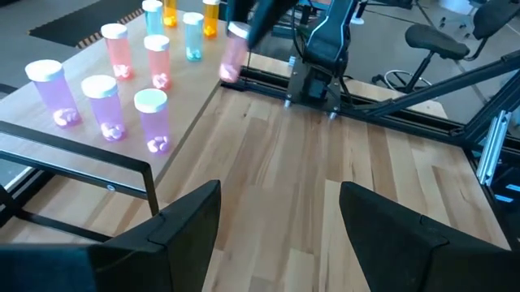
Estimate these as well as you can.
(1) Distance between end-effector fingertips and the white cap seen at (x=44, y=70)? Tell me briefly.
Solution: 25.3 cm away.
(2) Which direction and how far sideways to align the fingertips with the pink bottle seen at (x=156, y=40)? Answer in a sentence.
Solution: It comes to 13.1 cm left.
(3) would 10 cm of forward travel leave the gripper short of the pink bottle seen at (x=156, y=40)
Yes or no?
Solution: yes
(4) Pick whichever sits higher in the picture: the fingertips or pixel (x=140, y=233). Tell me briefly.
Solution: In the picture, the fingertips appear higher than pixel (x=140, y=233).
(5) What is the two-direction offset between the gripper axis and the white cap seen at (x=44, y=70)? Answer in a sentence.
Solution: It's 20.4 cm left and 4.2 cm up.
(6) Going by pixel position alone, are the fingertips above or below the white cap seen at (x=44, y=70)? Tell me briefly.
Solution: The fingertips appear below the white cap seen at (x=44, y=70) in the camera image.
